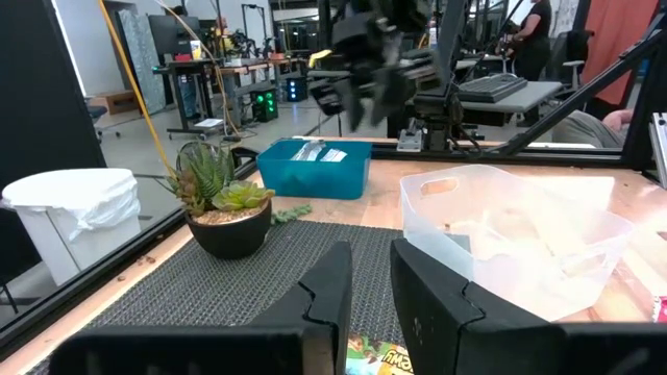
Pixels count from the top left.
Next: the point at <574, 54> or the point at <456, 84>, which is closer to the camera?
a. the point at <456, 84>
b. the point at <574, 54>
Answer: a
Estimate how far from the lens the point at <441, 218> is.
a. 104.9 cm
b. 69.6 cm
c. 46.2 cm
Answer: c
Where along the depth axis is the point at <149, 311>, counting from the camera?
a. 22.9 cm
b. 33.0 cm
Answer: b
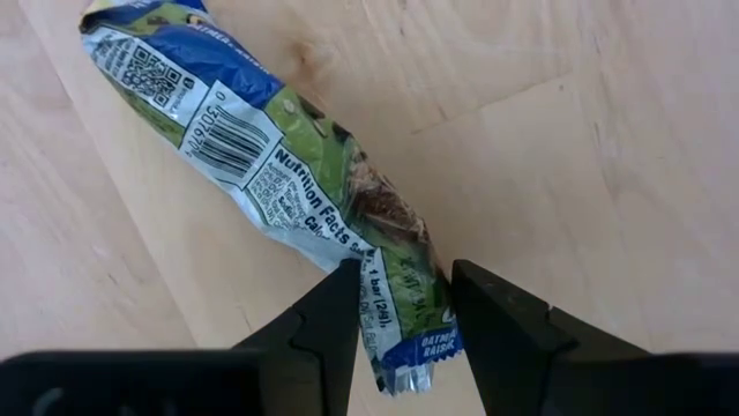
Next: the point at <154, 78> or the point at <616, 286>, which is closer to the camera?
a. the point at <616, 286>
b. the point at <154, 78>
Answer: b
Estimate how far from the lens the point at <209, 131> is.
a. 8.7 cm
b. 15.6 cm
Answer: a
Where along the depth axis is the point at <584, 148>, counting from the camera?
a. 10.2 cm
b. 25.2 cm
c. 6.5 cm
d. 16.0 cm
Answer: a
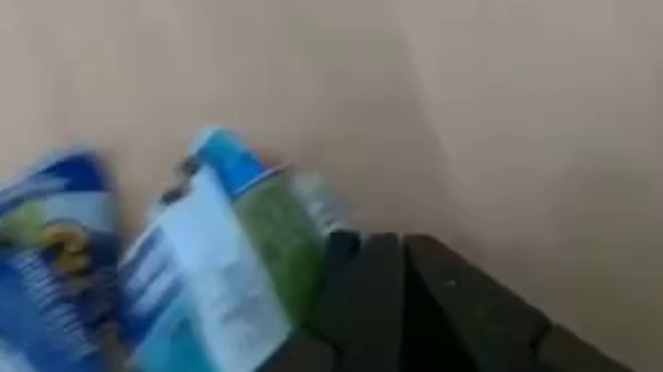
Estimate how far from the lens the point at <85, 200> is.
a. 13.4 cm
b. 6.7 cm
Answer: a
Where along the depth axis is the point at <27, 173>, counting from the camera?
a. 27.0 cm
b. 14.2 cm
Answer: b
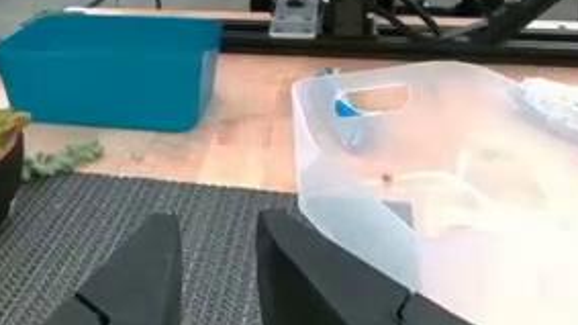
Estimate how far from the lens the point at <248, 41> is.
a. 200.4 cm
b. 121.3 cm
c. 73.4 cm
Answer: c
Where along the depth axis is the point at <123, 231>, counting from the camera?
a. 41.1 cm
b. 20.8 cm
c. 81.1 cm
Answer: a
